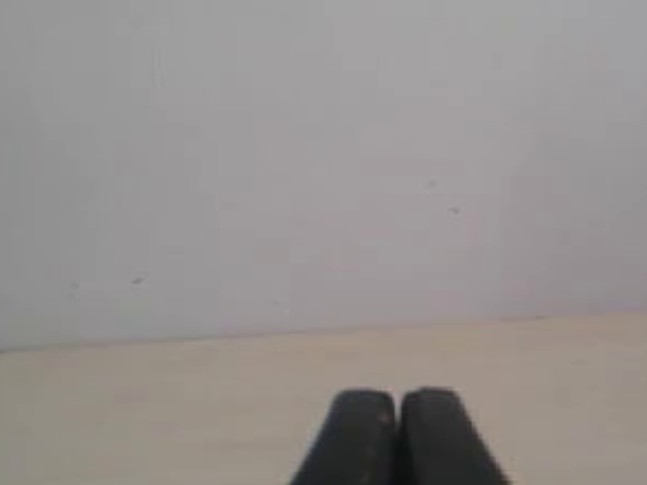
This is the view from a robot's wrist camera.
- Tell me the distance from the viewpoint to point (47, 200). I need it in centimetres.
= 69.6
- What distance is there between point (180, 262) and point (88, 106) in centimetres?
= 11.7
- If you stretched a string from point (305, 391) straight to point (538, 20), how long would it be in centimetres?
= 26.7
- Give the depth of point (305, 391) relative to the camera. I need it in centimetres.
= 65.7
